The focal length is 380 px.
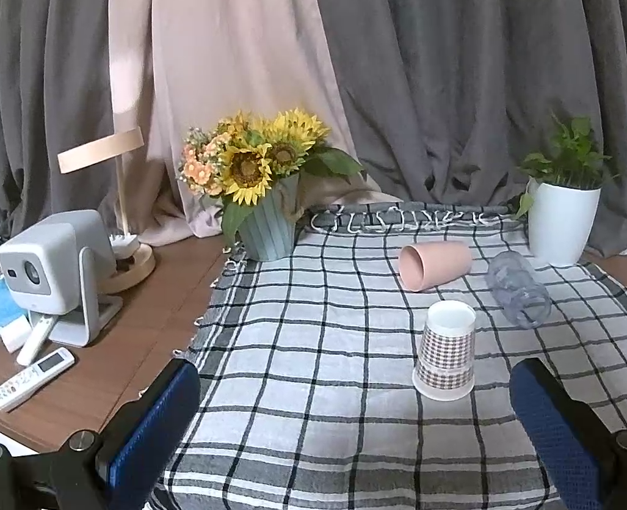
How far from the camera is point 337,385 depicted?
410 millimetres

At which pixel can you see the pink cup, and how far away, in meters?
[434, 265], 0.540 meters

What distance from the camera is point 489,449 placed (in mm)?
297

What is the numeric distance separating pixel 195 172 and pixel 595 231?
76.6 centimetres

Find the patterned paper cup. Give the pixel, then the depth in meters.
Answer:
(446,351), 0.348 meters

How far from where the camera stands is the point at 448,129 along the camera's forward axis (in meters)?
0.691

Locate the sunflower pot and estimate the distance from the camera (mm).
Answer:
(268,232), 684 mm

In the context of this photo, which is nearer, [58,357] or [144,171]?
[58,357]

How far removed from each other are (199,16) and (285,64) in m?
0.212

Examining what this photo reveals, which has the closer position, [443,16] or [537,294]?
[537,294]

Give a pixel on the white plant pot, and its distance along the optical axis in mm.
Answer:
[561, 223], 545 mm

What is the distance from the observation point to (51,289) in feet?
1.466

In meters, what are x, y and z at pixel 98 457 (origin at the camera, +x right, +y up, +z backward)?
(-0.049, -0.044, -0.065)

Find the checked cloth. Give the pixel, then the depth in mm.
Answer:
[298, 421], 367 mm

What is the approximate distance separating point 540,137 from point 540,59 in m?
0.170

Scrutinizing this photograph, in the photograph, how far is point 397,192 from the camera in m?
0.811

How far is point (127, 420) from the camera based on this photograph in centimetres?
7.8

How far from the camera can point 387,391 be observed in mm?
392

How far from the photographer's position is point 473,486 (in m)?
0.266

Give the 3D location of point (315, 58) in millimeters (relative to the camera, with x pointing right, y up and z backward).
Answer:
(-5, 403, -696)

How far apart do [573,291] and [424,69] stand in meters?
0.484

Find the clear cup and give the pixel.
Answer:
[519, 288]
